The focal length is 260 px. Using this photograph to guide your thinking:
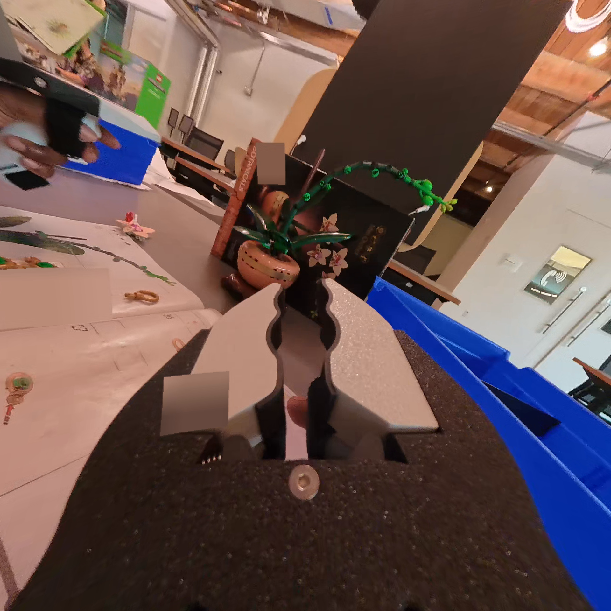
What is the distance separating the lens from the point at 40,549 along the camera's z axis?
3.62 inches

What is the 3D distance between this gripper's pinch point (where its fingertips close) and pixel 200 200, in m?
0.744

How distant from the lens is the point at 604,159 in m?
3.147

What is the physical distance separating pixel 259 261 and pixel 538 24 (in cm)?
57.5

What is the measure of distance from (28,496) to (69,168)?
0.568 meters

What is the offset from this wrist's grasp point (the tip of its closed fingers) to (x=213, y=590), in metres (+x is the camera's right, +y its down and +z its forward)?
(-0.012, 0.052, -0.106)

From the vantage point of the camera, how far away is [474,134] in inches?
16.05

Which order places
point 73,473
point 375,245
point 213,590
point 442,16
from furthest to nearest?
point 442,16, point 375,245, point 73,473, point 213,590

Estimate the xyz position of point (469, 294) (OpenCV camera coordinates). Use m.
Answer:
(2.621, -0.180, 4.095)

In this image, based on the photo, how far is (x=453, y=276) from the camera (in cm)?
448.5

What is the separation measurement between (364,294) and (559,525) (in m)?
0.286

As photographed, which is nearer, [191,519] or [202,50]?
[191,519]

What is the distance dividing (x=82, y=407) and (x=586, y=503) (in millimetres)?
213

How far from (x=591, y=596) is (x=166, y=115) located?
252.63 inches

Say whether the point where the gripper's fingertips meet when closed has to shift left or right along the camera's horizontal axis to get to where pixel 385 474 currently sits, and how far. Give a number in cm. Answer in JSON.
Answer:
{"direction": "right", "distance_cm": 1.7}

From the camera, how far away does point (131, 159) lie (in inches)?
20.71

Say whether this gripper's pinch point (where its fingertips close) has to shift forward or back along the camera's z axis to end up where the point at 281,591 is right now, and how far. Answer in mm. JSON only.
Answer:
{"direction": "back", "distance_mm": 106}

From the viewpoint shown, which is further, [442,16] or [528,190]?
[528,190]

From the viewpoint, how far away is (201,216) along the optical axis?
62.3 centimetres

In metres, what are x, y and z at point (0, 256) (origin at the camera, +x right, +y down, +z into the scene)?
(-0.232, -0.037, 0.196)

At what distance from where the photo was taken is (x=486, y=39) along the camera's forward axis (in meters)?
0.413

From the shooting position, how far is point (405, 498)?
0.155 feet

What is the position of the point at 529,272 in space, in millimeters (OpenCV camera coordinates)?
(3323, -493, 3800)

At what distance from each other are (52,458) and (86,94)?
0.278 metres

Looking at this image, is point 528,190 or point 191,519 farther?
point 528,190

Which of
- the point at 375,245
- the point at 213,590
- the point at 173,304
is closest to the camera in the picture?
the point at 213,590

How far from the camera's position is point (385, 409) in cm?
6.7
